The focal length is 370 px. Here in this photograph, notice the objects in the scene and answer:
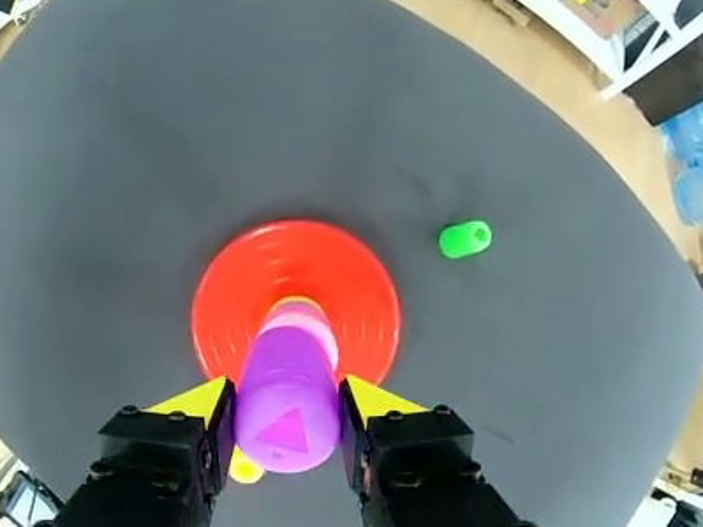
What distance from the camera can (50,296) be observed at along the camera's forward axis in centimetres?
27.1

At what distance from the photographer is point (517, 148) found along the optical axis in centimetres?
35.3

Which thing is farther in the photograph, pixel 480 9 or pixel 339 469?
pixel 480 9

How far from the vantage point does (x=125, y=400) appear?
27.8 centimetres

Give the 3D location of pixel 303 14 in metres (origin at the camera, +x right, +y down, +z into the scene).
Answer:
(-0.042, -0.262, 0.329)

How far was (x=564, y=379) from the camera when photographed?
347mm

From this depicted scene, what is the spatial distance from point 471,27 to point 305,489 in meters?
1.485

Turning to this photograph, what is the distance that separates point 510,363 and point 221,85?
0.389 metres

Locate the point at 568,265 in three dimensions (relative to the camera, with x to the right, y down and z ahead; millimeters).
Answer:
(236, 4, 355)

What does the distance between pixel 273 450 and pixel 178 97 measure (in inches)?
13.17

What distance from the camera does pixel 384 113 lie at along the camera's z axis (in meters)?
0.333

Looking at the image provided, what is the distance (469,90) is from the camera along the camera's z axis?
35.0cm

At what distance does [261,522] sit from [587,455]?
38.5 centimetres

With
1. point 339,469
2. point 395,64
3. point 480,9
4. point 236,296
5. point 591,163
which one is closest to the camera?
point 236,296

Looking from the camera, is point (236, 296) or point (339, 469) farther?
point (339, 469)

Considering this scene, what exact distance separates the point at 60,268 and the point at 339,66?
0.337m

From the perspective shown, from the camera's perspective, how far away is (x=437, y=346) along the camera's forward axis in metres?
0.326

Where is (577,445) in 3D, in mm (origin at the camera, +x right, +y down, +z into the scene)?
(277, 216, 348)

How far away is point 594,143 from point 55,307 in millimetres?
1651

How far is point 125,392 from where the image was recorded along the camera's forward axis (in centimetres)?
27.9

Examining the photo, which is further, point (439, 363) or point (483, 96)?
point (483, 96)

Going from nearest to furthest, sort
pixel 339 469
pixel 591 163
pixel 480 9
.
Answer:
1. pixel 339 469
2. pixel 591 163
3. pixel 480 9

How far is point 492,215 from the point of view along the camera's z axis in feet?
1.125
